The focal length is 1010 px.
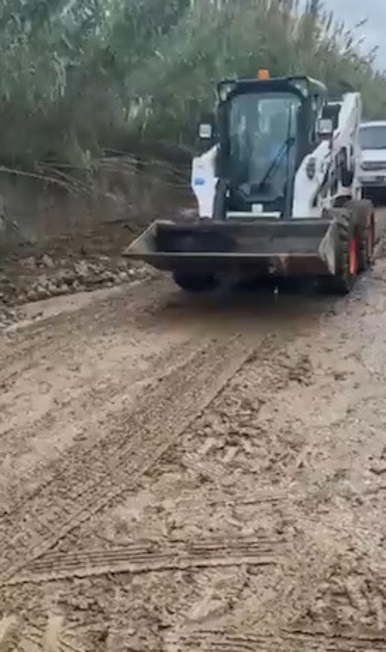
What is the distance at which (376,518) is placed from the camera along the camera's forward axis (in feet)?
16.6

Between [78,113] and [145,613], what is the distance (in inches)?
425

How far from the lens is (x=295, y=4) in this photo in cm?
2437

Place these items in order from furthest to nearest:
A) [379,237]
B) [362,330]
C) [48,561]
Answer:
[379,237] → [362,330] → [48,561]

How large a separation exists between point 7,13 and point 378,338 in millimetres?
6172

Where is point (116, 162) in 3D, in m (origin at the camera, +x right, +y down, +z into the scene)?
(-1.20, -2.54, 15.78)

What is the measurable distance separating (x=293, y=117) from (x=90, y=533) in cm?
693

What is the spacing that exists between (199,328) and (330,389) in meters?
2.25

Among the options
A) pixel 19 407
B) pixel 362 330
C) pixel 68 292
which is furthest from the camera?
pixel 68 292

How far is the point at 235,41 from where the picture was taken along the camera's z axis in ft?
63.0

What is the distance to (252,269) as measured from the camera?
9.64 m

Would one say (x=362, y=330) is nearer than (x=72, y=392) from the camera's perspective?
No

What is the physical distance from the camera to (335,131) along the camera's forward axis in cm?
1174

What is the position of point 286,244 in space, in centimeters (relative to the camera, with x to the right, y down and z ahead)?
(93, -81, 999)

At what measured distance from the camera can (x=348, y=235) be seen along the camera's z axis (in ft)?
35.1

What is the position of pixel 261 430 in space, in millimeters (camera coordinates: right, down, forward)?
(444, 677, 6514)

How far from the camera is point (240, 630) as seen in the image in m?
4.04

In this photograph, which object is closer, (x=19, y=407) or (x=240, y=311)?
(x=19, y=407)

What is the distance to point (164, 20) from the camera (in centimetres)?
1462

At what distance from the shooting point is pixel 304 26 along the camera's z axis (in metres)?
24.4

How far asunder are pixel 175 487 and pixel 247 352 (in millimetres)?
3116

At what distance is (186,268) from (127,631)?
19.9ft
